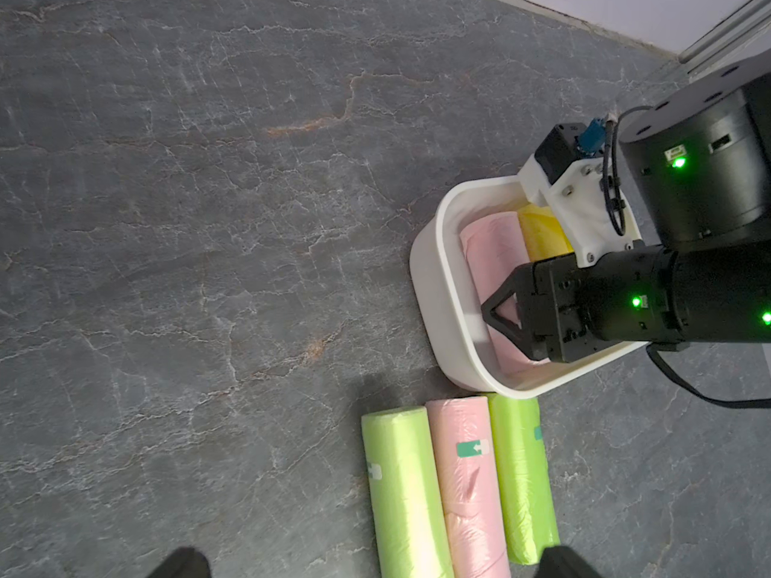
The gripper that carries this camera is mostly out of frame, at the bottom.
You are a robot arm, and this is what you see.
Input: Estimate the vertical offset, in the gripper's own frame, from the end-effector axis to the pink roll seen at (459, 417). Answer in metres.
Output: You'd move 0.098 m down.
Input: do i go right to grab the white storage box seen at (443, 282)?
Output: yes
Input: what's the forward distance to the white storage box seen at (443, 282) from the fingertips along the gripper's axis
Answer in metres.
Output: 0.227 m in the pointing direction.
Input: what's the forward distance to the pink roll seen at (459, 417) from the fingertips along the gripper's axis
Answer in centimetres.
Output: Roughly 18.5 cm.
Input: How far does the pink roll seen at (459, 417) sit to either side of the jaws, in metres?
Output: 0.071 m to the right, more or less.
